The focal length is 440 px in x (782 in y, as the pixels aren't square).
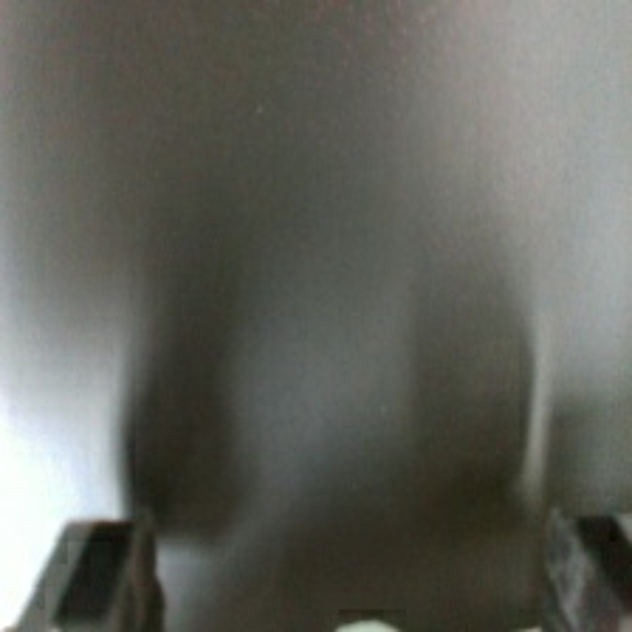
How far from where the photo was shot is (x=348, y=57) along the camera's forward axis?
2.93 inches

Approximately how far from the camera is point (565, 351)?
0.089 meters

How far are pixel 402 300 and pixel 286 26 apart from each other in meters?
0.034

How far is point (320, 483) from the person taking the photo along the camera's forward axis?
0.090 meters

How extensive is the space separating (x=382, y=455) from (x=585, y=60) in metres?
0.055

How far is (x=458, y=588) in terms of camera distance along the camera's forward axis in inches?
3.88

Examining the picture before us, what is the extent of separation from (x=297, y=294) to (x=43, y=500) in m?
0.054

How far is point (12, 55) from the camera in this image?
2.75 inches

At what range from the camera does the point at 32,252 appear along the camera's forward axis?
7.6 cm

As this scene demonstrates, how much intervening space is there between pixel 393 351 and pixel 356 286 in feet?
0.035

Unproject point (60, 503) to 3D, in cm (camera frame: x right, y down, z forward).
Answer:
(-5.0, 2.1, 8.6)

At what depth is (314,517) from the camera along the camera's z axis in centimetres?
9.2

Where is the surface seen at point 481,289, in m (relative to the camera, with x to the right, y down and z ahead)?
(0.031, -0.002, 0.085)

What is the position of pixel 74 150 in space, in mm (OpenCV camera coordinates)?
(-40, -15, 73)

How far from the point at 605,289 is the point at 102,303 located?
94 mm

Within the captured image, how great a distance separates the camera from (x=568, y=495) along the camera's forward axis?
96 millimetres

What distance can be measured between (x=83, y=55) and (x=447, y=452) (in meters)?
0.077

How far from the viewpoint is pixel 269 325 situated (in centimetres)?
8.3
